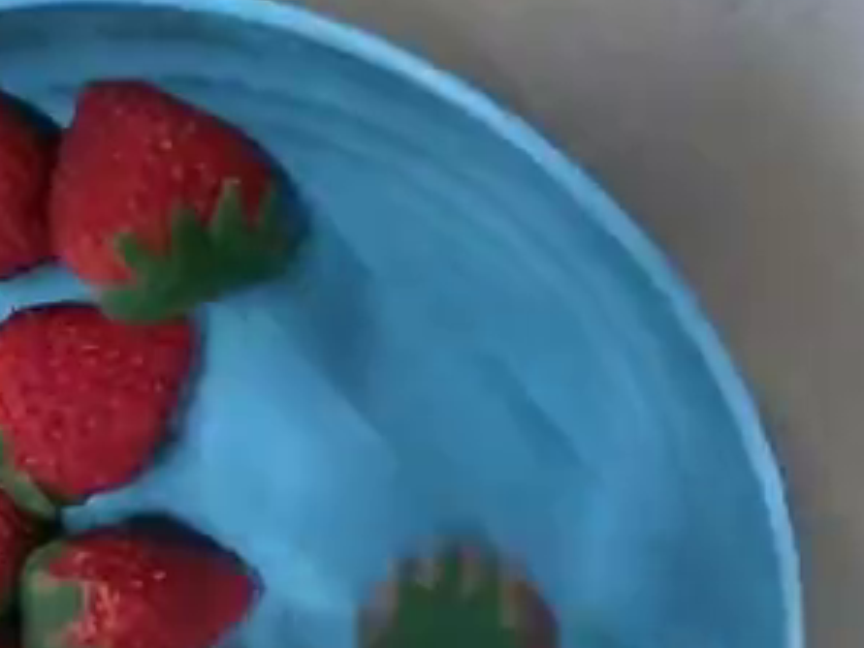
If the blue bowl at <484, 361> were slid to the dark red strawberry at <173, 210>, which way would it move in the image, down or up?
up
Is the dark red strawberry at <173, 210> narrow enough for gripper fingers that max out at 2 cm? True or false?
false
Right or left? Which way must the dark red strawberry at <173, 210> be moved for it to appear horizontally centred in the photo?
right
